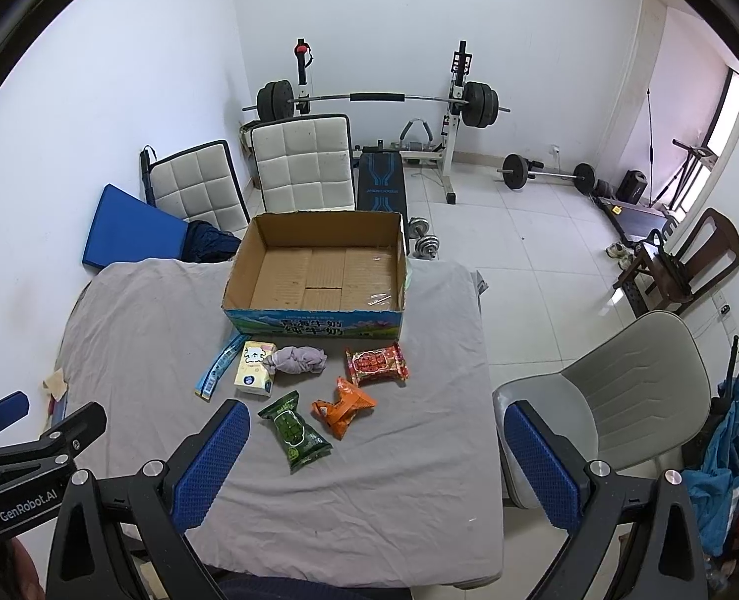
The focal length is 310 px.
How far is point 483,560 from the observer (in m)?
0.34

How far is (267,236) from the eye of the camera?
2.159 ft

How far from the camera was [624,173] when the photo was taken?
1788 mm

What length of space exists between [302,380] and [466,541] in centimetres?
40.0

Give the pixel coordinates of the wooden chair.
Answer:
[710,254]

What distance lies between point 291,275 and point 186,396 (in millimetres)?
338

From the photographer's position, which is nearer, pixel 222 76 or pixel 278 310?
pixel 278 310

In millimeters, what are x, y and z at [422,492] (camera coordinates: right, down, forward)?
(81, 304, 408)

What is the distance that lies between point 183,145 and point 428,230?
1.37 metres

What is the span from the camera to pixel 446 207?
5.985ft

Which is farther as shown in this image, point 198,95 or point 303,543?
point 198,95

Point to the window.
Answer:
[726,127]

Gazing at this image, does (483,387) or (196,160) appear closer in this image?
(483,387)

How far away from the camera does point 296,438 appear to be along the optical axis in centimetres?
44.7

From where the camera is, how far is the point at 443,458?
0.44 m

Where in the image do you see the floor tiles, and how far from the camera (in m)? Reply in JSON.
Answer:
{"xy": [607, 305], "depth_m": 1.387}

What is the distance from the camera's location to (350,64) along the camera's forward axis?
4.930ft

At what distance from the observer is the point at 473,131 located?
1.89 metres

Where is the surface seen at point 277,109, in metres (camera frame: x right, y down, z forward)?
(-0.534, -1.087, 1.432)

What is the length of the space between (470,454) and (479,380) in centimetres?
13.9
